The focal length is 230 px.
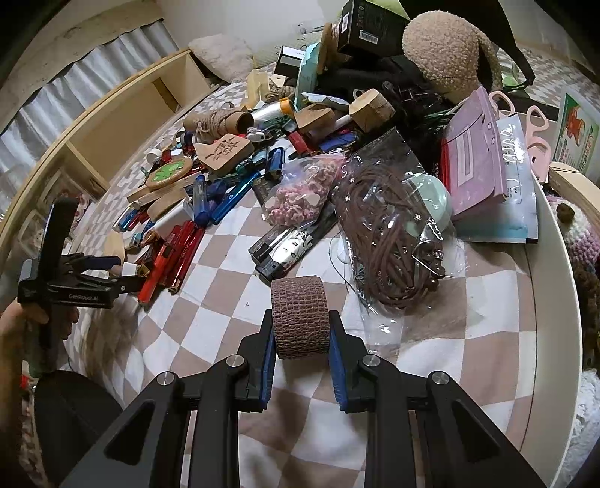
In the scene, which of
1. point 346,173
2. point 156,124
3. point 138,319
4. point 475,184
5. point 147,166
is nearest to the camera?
point 475,184

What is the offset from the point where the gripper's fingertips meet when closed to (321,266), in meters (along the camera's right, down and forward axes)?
(0.012, -0.031, 0.032)

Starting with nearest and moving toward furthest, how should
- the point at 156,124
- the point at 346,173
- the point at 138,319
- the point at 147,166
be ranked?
the point at 346,173, the point at 138,319, the point at 147,166, the point at 156,124

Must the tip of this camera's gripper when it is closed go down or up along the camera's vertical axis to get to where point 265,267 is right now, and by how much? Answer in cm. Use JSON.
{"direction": "up", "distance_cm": 3.0}

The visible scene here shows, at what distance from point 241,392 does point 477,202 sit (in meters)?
0.15

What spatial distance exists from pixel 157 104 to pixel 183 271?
46.12 inches

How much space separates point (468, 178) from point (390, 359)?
0.393 ft

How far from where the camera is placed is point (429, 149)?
14.8 cm

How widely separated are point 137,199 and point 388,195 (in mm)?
429

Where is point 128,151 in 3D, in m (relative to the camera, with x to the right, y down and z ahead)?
(-0.783, -0.481, 0.735)

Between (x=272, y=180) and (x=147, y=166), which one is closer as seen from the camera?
(x=272, y=180)

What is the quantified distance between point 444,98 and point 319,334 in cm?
29.7

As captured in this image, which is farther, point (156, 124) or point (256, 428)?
point (156, 124)

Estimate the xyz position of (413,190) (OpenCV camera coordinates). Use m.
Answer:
(0.071, -0.044, 0.132)

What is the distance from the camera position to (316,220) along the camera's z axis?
17.5cm

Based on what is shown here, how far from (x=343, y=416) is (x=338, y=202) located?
0.14 meters

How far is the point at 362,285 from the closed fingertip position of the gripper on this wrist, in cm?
4.0

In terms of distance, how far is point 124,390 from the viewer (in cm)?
15.5

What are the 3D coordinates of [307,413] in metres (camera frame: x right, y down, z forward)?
(0.003, 0.084, 0.105)

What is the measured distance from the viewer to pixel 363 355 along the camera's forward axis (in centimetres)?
8.4

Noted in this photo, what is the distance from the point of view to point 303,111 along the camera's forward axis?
12.26 inches

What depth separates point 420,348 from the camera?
0.342 feet

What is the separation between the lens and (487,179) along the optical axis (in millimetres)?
93

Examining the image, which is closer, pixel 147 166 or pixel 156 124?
pixel 147 166

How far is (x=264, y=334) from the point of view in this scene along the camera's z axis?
9.7cm

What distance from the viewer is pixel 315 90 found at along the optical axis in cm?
30.7

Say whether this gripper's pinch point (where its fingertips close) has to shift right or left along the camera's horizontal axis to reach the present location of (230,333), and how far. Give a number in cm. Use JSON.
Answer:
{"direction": "left", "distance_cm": 5.2}
